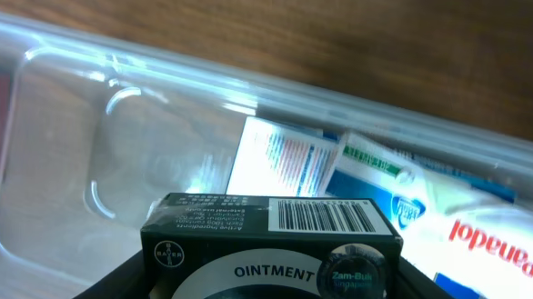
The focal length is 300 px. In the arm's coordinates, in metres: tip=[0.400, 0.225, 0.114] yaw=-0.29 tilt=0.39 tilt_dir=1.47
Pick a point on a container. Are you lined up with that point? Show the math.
Container: pixel (129, 111)
Spot straight below the gripper: (268, 265)
Offset right in the picture ≈ -0.117 m
Offset up in the picture ≈ 0.062 m
Picture right, in the arm's axes = (cos(yaw), sin(yaw)) = (cos(-0.29), sin(-0.29)) = (0.958, -0.286)
Picture up, in the arm's axes = (-sin(yaw), cos(yaw)) = (0.286, 0.958)
Move = offset right × picture right + offset up × picture up = -0.117 × (0.958, -0.286) + 0.062 × (0.286, 0.958) = (-0.094, 0.093) m
Goal = tip + move = (0.400, 0.225) + (-0.094, 0.093) = (0.306, 0.318) m
Length of the move = √((-0.094)² + 0.093²) = 0.132 m
Lined up (within 0.02 m)? 0.132 ≥ 0.02, so no
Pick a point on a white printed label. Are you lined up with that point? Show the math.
White printed label: pixel (336, 216)
Spot straight below the gripper: (268, 265)
Offset right in the picture ≈ 0.019 m
Offset up in the picture ≈ 0.020 m
Picture right, in the arm's axes = (cos(yaw), sin(yaw)) = (cos(-0.29), sin(-0.29)) = (0.958, -0.286)
Picture up, in the arm's axes = (-sin(yaw), cos(yaw)) = (0.286, 0.958)
Move = offset right × picture right + offset up × picture up = 0.019 × (0.958, -0.286) + 0.020 × (0.286, 0.958) = (0.024, 0.014) m
Goal = tip + move = (0.400, 0.225) + (0.024, 0.014) = (0.424, 0.239) m
Length of the move = √(0.024² + 0.014²) = 0.028 m
Lined up (within 0.02 m)? 0.028 ≥ 0.02, so no
